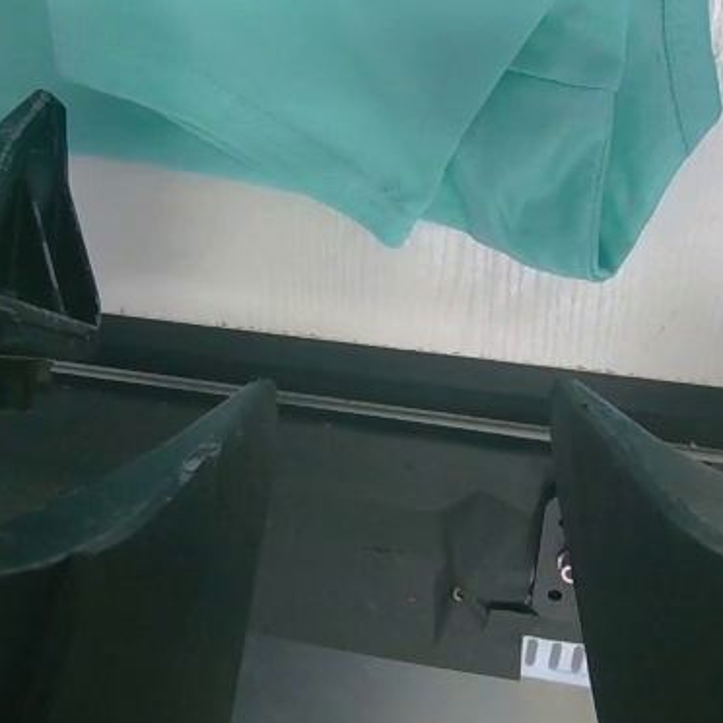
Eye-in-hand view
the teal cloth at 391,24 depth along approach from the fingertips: 14.1cm.
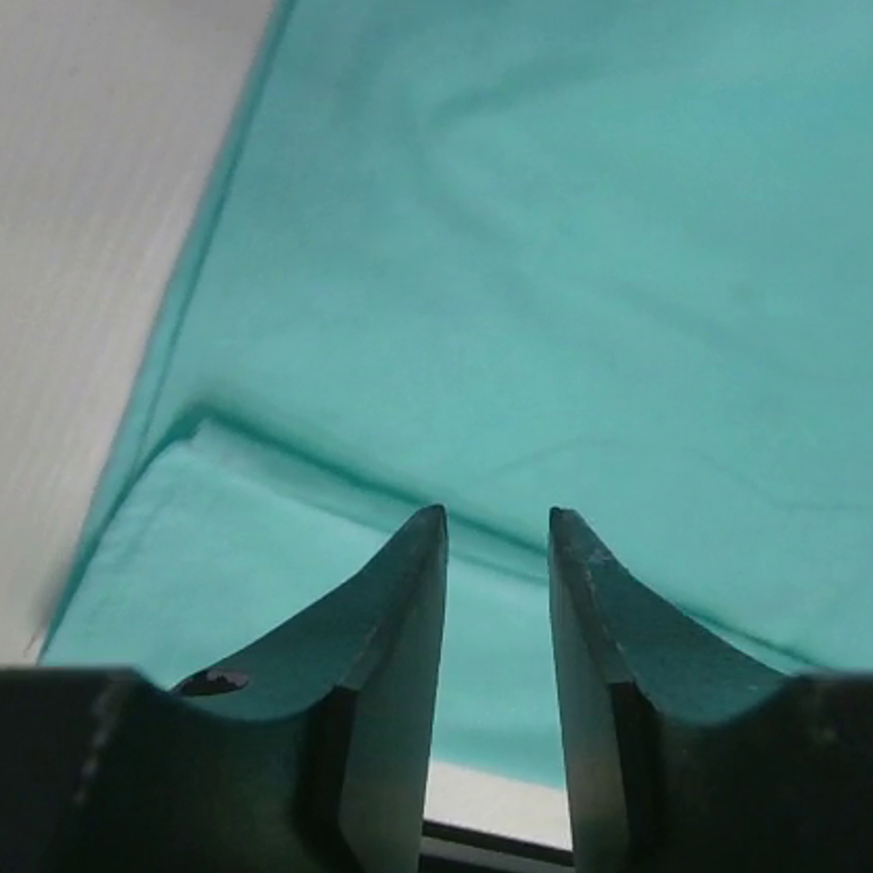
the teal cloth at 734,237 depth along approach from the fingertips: 11.1cm.
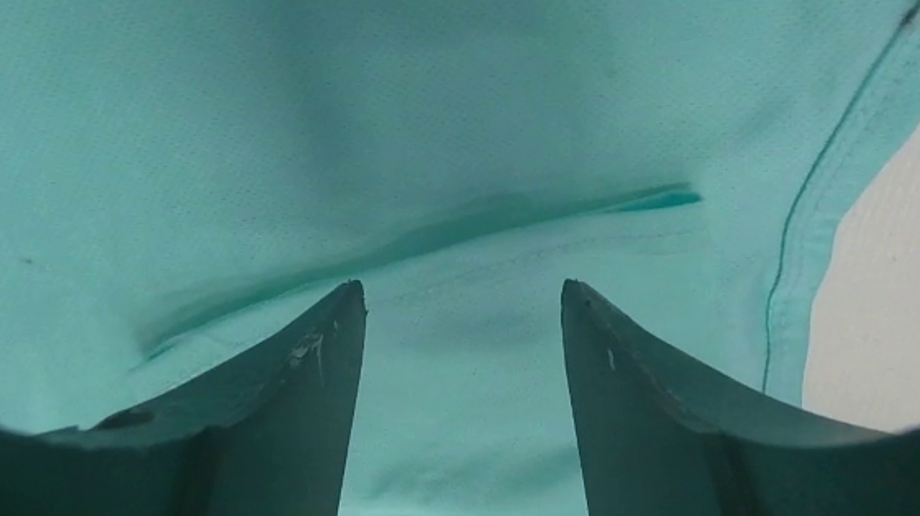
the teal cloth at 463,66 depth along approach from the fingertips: 3.6cm.
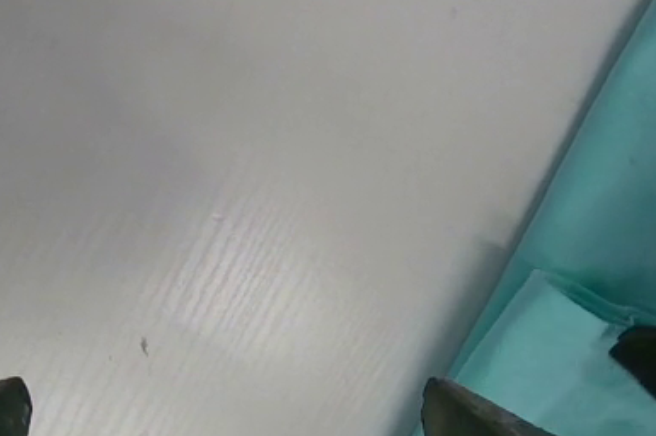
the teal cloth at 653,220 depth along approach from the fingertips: 13.4cm.
